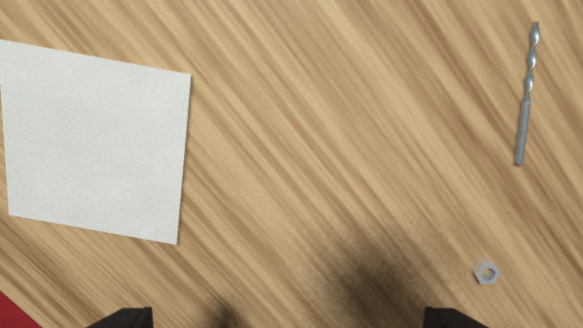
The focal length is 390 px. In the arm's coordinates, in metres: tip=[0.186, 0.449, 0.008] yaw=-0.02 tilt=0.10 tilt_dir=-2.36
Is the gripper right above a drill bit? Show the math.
Drill bit: pixel (527, 97)
Going straight down, the gripper lands at: (300, 223)
Error right in the image ≈ 0.088 m
Error up in the image ≈ 0.060 m
Image right, in the arm's axes = (cos(yaw), sin(yaw)) = (cos(-0.02), sin(-0.02)) = (1.000, -0.020)
Image up, in the arm's axes = (-sin(yaw), cos(yaw)) = (0.020, 1.000)
Move = error right × image right + error up × image up = 0.088 × (1.000, -0.020) + 0.060 × (0.020, 1.000) = (0.089, 0.058) m
New position = tip + move = (0.186, 0.449) + (0.089, 0.058) = (0.275, 0.507) m
Length of the move = √(0.089² + 0.058²) = 0.106 m
Lined up (within 0.02 m)? 0.106 ≥ 0.02, so no
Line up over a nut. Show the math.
Nut: pixel (487, 276)
Going straight down, the gripper lands at: (300, 223)
Error right in the image ≈ 0.086 m
Error up in the image ≈ -0.022 m
Image right, in the arm's axes = (cos(yaw), sin(yaw)) = (cos(-0.02), sin(-0.02)) = (1.000, -0.020)
Image up, in the arm's axes = (-sin(yaw), cos(yaw)) = (0.020, 1.000)
Move = error right × image right + error up × image up = 0.086 × (1.000, -0.020) + (-0.022) × (0.020, 1.000) = (0.086, -0.024) m
New position = tip + move = (0.186, 0.449) + (0.086, -0.024) = (0.272, 0.425) m
Length of the move = √(0.086² + (-0.024)²) = 0.089 m
Lined up before the move (within 0.02 m)? 0.089 ≥ 0.02, so no
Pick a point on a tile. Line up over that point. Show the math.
Tile: pixel (94, 141)
Going straight down, the gripper lands at: (300, 223)
Error right in the image ≈ -0.089 m
Error up in the image ≈ 0.036 m
Image right, in the arm's axes = (cos(yaw), sin(yaw)) = (cos(-0.02), sin(-0.02)) = (1.000, -0.020)
Image up, in the arm's axes = (-sin(yaw), cos(yaw)) = (0.020, 1.000)
Move = error right × image right + error up × image up = -0.089 × (1.000, -0.020) + 0.036 × (0.020, 1.000) = (-0.088, 0.038) m
New position = tip + move = (0.186, 0.449) + (-0.088, 0.038) = (0.098, 0.487) m
Length of the move = √((-0.088)² + 0.038²) = 0.096 m
Lined up before the move (within 0.02 m)? 0.096 ≥ 0.02, so no
